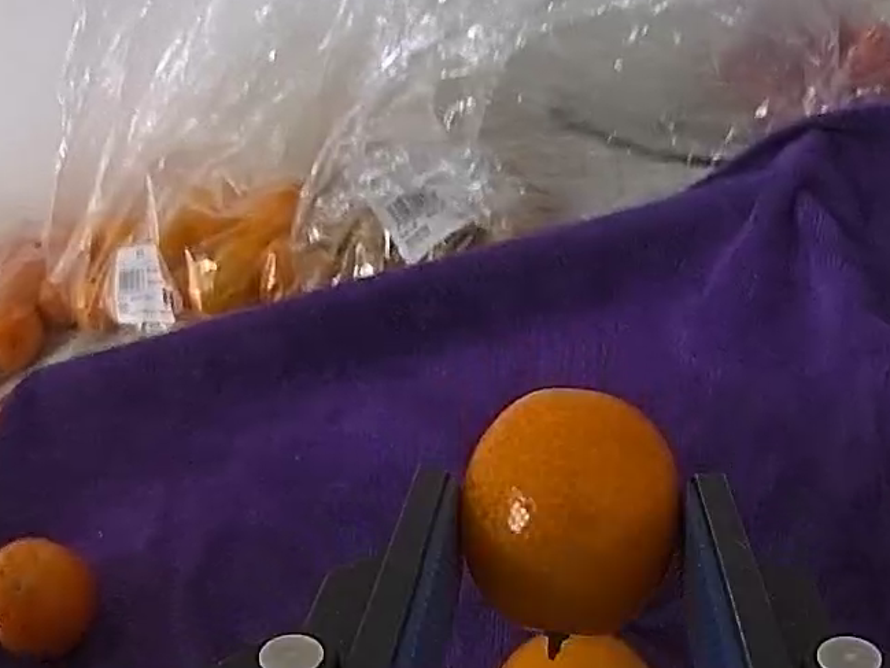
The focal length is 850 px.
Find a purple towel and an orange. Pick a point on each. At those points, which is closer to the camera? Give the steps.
Purple towel: at (778, 310), depth ~ 23.9 cm
Orange: at (572, 478), depth ~ 10.7 cm
Depths: 10.7 < 23.9
Closer: orange
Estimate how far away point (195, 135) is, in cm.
35.8
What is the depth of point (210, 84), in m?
0.355
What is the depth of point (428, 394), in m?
0.274
